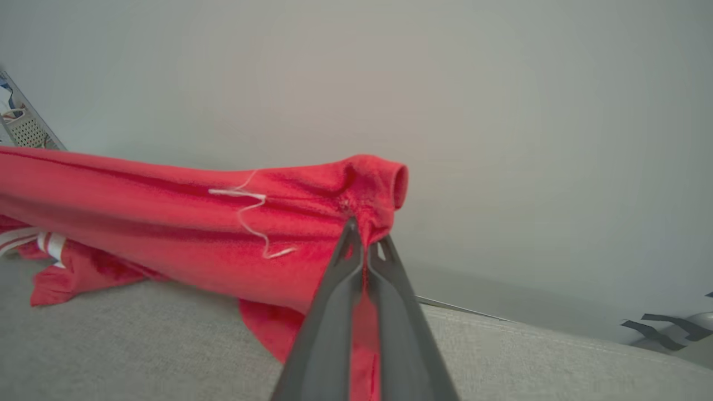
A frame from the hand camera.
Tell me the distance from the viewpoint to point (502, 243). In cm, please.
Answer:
37.0 cm
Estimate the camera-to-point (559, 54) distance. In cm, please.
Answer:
21.3 cm
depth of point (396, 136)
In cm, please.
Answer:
29.7 cm
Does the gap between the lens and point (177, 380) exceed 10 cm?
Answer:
yes
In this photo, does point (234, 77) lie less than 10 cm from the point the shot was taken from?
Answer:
no
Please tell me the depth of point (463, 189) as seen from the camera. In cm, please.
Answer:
32.4 cm
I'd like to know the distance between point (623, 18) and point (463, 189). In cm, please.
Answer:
19.5 cm
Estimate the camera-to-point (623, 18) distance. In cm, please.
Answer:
18.7 cm
